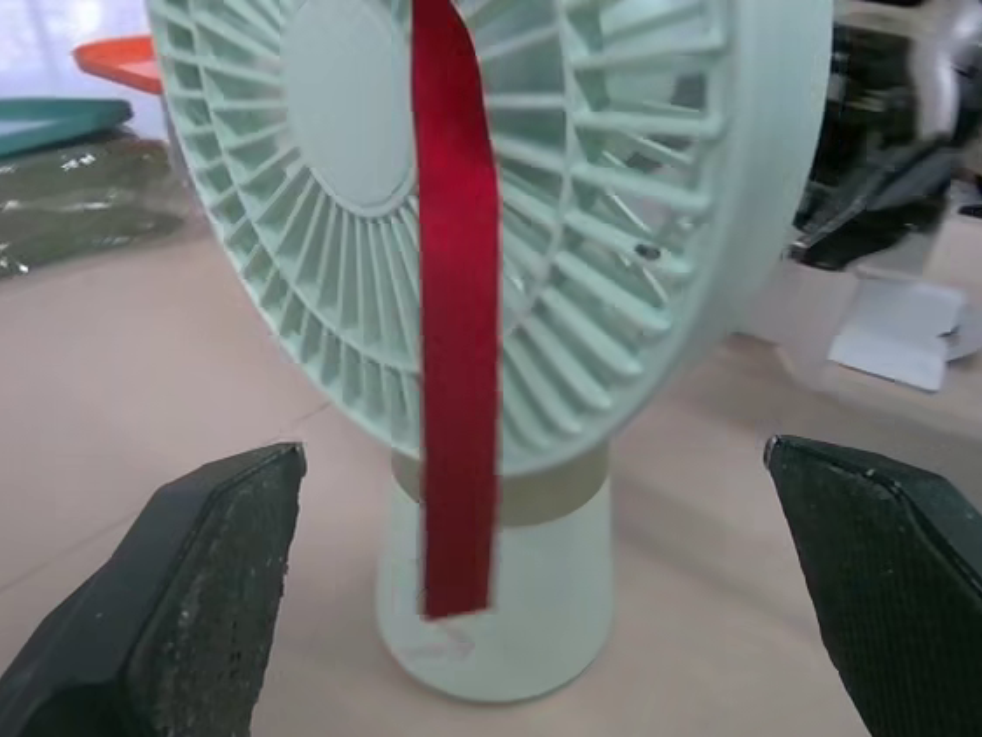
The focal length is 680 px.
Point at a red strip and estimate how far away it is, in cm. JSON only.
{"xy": [455, 420], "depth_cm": 10.7}
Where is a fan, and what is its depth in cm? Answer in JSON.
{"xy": [652, 123], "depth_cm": 8.8}
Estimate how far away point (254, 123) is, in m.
0.147
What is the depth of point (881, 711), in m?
0.073
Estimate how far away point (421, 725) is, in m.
0.220
